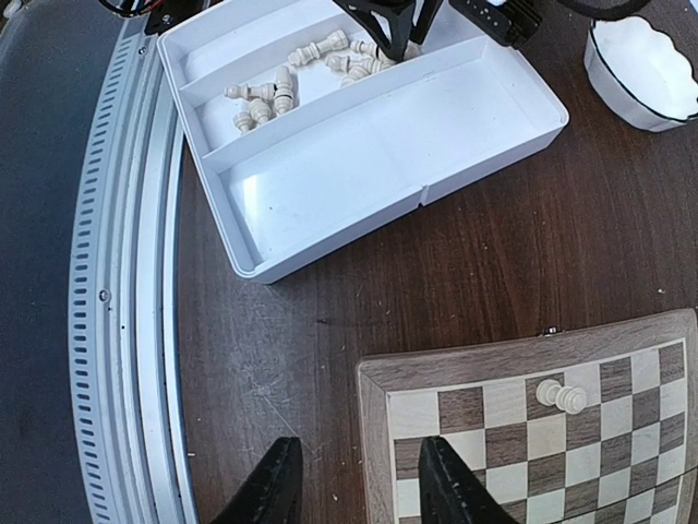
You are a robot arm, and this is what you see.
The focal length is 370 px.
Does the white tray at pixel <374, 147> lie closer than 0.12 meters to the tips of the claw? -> no
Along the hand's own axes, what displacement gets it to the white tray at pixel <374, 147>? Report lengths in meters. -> right 0.013 meters, then up 0.054 meters, then forward 0.231 meters
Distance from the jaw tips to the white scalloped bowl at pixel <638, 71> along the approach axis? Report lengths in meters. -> approx. 0.273 meters
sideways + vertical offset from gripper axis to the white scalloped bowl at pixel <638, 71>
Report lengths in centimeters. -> right 30.0 centimeters, then up 15.9 centimeters
